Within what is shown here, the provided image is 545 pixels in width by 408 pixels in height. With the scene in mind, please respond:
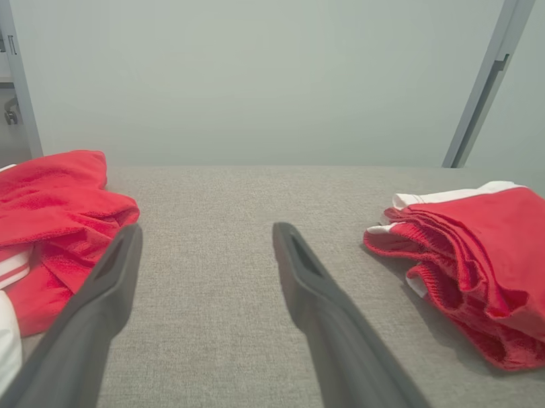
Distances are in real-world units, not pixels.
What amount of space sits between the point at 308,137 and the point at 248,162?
0.475 feet

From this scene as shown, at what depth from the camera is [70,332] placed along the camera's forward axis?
59 millimetres

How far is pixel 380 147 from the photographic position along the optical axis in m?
0.826

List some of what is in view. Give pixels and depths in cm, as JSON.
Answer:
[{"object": "folded red garment", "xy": [495, 262], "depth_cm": 22.0}]

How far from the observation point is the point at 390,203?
0.386m

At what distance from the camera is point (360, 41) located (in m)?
0.696

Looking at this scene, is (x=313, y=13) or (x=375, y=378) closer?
(x=375, y=378)

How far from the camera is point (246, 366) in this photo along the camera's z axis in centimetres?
19.3

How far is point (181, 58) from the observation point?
2.101 ft

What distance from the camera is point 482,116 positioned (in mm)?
831

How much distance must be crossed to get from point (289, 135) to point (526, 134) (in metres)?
0.573

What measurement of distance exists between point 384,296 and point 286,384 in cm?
10.5

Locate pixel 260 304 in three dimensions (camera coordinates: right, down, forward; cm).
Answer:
(-0.9, 7.1, 23.3)

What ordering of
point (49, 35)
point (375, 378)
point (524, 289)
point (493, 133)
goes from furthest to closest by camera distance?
point (493, 133) > point (49, 35) > point (524, 289) > point (375, 378)

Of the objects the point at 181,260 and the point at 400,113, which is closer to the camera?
the point at 181,260

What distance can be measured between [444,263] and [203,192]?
23.4 cm

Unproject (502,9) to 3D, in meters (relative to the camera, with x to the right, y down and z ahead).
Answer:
(0.448, -0.384, 0.716)

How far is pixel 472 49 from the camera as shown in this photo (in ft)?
2.450
